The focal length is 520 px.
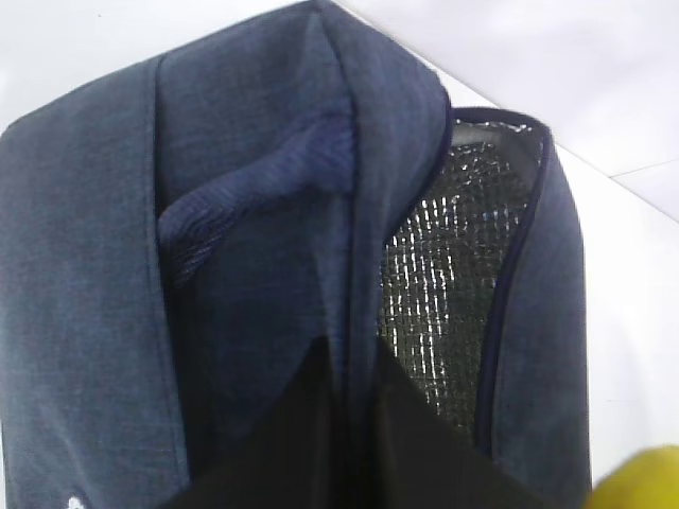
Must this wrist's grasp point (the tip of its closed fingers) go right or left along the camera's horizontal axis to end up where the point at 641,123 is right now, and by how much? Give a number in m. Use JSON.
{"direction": "right", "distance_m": 0.268}

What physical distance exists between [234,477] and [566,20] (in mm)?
427

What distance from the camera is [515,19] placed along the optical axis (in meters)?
0.412

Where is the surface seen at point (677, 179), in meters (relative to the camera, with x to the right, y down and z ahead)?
(0.346, -0.059, 0.539)

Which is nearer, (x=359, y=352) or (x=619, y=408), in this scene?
(x=359, y=352)

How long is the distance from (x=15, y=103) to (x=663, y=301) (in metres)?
0.617

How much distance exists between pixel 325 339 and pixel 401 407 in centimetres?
2.5

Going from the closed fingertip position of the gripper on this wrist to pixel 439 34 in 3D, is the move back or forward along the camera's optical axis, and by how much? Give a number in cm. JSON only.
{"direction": "forward", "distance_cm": 32.9}

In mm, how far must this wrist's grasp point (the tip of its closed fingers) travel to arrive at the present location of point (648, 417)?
520

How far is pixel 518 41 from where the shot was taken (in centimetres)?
42.8

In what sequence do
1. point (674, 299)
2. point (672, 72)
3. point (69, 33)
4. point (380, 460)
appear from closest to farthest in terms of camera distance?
point (380, 460), point (69, 33), point (672, 72), point (674, 299)

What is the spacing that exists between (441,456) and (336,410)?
0.021 metres

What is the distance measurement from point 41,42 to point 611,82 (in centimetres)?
41.6

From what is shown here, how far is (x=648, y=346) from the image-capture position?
0.541m

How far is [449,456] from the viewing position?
0.072m

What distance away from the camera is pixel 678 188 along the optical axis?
55.4 centimetres

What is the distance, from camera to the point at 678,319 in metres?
0.584

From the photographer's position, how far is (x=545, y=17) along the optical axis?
40.1 centimetres

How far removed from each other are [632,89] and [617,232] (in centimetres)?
16.8

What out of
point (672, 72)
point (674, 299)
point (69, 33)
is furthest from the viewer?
point (674, 299)

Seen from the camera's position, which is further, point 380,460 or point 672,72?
point 672,72

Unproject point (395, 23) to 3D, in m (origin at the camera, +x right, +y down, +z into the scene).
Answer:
(0.048, -0.183, 0.450)

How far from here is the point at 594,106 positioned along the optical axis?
18.44 inches

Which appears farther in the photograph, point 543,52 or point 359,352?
point 543,52

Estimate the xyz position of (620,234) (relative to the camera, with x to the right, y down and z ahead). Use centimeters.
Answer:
(29.3, -0.2, 54.9)

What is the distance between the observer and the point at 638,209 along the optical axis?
1.900ft

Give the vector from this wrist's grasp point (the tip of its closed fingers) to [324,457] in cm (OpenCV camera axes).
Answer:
(-0.4, -0.1, -4.8)
